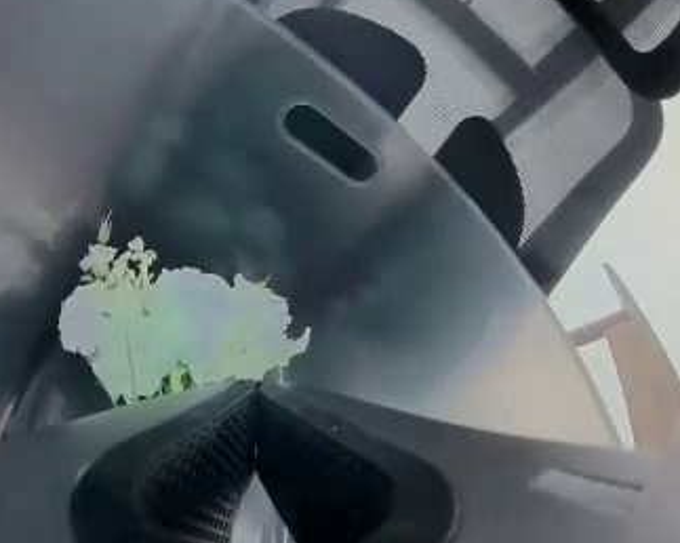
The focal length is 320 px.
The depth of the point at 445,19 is one hundred four centimetres.
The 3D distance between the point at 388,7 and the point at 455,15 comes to twenty-nine centimetres.
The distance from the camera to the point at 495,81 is one hundred four centimetres.
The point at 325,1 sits one hundred fourteen centimetres from the camera.
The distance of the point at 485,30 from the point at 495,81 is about twenty centimetres.
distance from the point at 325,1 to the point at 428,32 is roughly forty-nine centimetres
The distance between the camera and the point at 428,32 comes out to one hundred eight centimetres.
